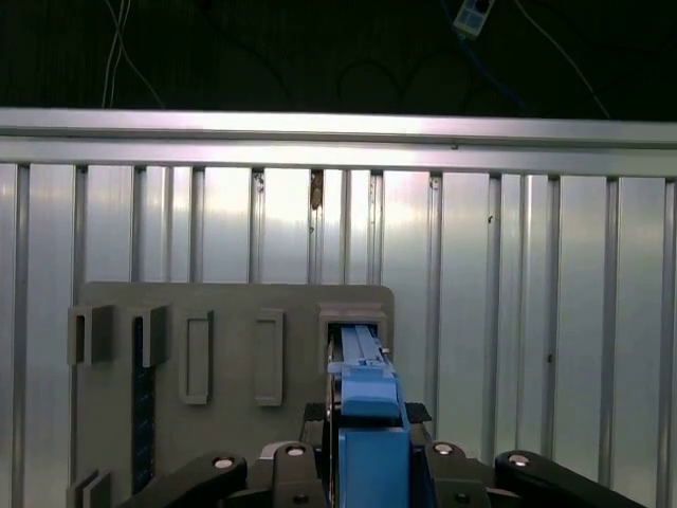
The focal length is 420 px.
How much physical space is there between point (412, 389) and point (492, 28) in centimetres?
113.4

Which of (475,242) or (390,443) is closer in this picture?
(390,443)

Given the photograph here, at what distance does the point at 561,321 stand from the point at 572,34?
1.14 meters

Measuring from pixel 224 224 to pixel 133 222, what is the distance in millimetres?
62

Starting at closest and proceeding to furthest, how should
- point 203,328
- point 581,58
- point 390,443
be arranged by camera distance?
point 390,443, point 203,328, point 581,58

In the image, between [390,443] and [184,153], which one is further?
[184,153]

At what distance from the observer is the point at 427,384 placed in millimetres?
283

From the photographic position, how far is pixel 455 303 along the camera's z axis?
0.28 m

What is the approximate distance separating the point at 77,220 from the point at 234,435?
0.18m

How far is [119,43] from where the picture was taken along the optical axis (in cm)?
112.6

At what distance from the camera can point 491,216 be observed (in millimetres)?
286

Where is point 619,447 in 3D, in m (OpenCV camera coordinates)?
(0.193, 0.128, 0.283)

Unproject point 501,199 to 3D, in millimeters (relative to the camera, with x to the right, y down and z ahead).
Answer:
(112, -40, 283)

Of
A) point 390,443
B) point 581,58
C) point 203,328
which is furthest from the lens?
point 581,58

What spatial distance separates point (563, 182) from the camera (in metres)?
0.28

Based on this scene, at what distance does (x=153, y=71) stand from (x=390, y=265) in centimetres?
111.6

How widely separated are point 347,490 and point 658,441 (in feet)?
0.90

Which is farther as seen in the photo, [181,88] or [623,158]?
[181,88]

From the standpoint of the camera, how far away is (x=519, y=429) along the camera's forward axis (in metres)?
0.28

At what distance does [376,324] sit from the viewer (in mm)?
244

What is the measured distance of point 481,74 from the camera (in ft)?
3.61

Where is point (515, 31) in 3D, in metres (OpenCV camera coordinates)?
(0.475, -0.602, 1.100)

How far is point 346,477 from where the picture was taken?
4.77 inches
